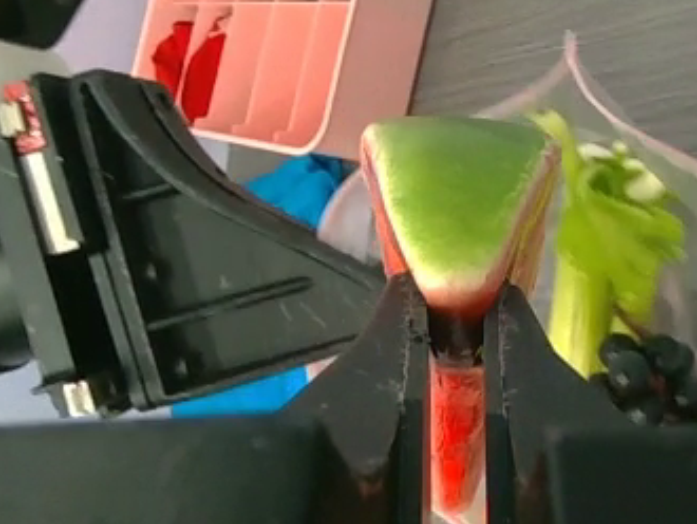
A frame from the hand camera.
(1) is point (360, 260) closer than 10 centimeters to the camera
(yes/no)
Solution: No.
(2) Judging from the image, how far is point (507, 254) from point (269, 220) in cm? Roughly is fine.
Solution: Approx. 13 centimeters.
(3) Ranking point (303, 296) and point (448, 341) by distance from the camera, which comes out farther?
Solution: Point (303, 296).
